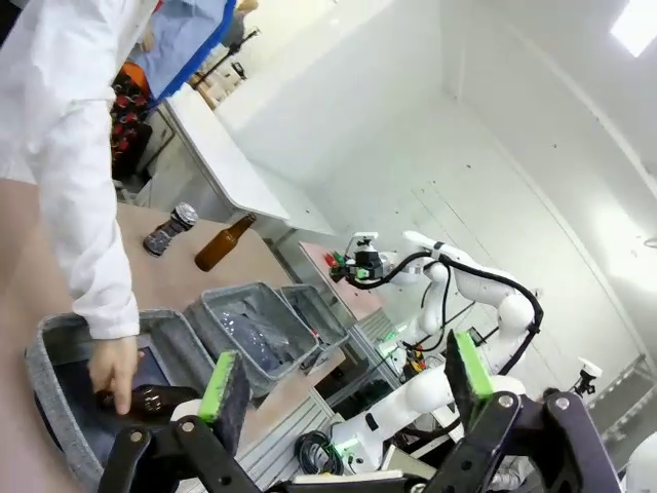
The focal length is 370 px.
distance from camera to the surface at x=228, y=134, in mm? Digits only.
2270
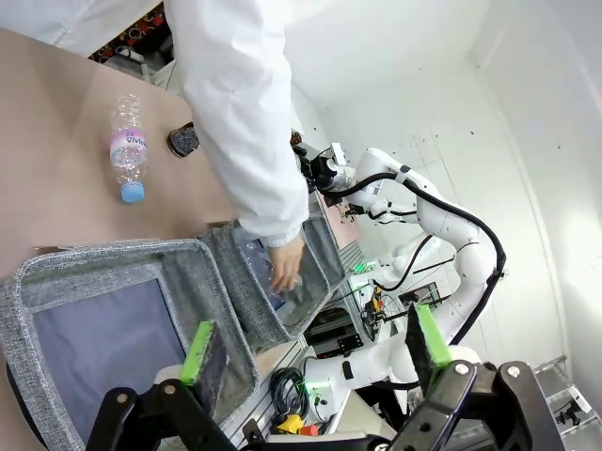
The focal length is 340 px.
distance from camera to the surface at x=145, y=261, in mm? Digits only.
422
